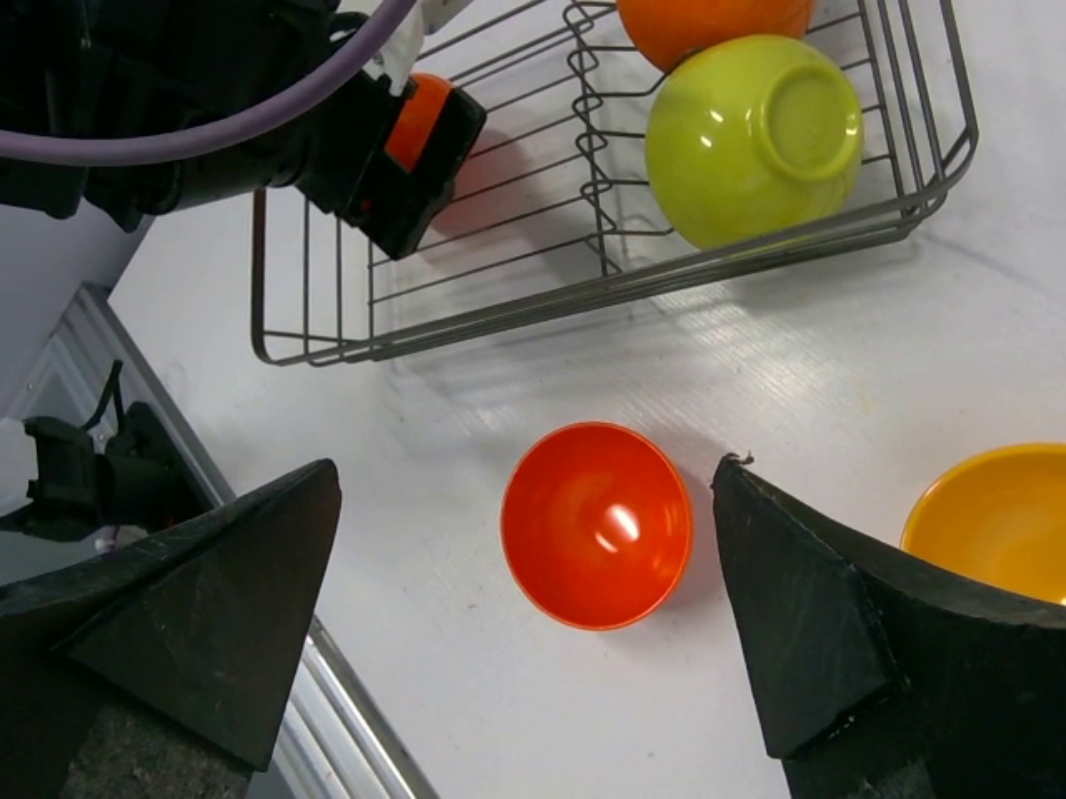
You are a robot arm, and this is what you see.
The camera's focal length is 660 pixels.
Query: What does the green bowl near x=753, y=153 measure across?
a) 188 mm
b) 96 mm
c) 368 mm
Result: b
Query: Estimate how far the red-orange bowl near x=597, y=511 lies from the dish rack near x=553, y=232 in the physical scene.
a) 91 mm
b) 197 mm
Result: b
Query: Please report the distance between the lens and the green bowl near x=753, y=153.
a) 102 mm
b) 144 mm
c) 203 mm
d) 286 mm
Result: d
Query: nearer the camera? the red-orange bowl near x=597, y=511 or the yellow-orange bowl near x=986, y=523
a) the red-orange bowl
b) the yellow-orange bowl
Result: b
